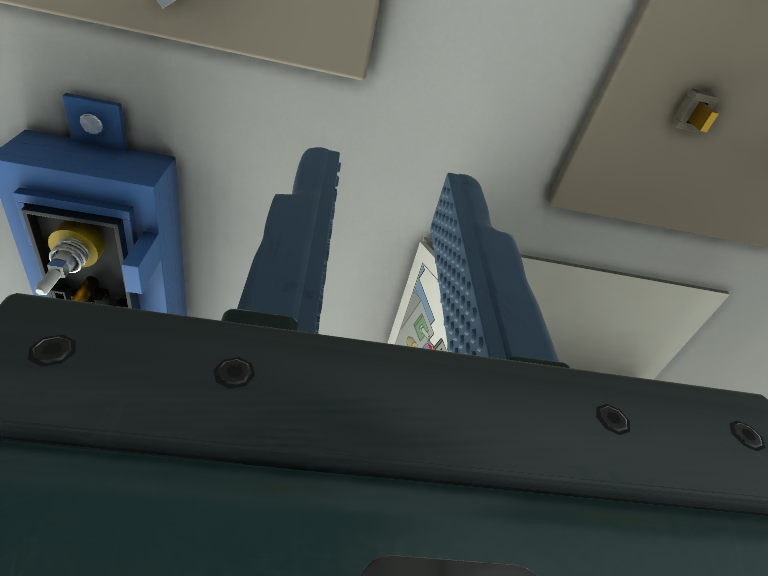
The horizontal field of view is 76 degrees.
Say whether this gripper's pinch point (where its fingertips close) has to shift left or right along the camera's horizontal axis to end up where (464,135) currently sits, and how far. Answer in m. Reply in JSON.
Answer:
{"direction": "right", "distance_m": 0.037}

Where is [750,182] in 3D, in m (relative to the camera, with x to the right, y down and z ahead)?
(0.179, -0.052, 0.239)

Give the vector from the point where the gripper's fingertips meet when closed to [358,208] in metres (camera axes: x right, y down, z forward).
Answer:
(-0.015, -0.012, 0.108)

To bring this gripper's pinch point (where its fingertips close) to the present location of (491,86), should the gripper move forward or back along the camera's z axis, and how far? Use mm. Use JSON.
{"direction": "forward", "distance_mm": 67}

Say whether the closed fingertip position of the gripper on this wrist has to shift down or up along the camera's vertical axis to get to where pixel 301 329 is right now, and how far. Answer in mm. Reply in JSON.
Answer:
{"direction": "down", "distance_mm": 37}

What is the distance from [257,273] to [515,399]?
0.053 m

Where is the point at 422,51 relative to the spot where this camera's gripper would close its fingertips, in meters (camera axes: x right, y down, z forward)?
(0.015, -0.071, 0.058)

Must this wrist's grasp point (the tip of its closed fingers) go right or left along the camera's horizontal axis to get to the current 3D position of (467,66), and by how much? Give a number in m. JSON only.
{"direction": "right", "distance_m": 0.035}

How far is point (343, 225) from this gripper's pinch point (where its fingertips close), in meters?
0.117

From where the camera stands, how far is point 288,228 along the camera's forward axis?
0.106 metres

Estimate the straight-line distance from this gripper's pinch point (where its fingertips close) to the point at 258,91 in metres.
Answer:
0.106

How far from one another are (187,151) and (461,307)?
18.3 centimetres

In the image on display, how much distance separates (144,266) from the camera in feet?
0.719

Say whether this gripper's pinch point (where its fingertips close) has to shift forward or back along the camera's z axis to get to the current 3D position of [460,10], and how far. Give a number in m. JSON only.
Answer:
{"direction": "forward", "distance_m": 0.048}

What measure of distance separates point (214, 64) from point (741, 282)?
31.1 centimetres

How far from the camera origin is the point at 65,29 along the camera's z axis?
0.661 feet

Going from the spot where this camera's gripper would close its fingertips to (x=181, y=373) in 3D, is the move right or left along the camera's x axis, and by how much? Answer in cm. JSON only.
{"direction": "left", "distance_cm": 2.5}

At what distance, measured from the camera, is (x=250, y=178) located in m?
0.246

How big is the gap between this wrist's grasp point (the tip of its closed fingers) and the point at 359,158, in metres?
0.096

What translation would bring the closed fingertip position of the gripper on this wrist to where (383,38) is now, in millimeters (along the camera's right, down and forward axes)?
(-1, -74, 54)
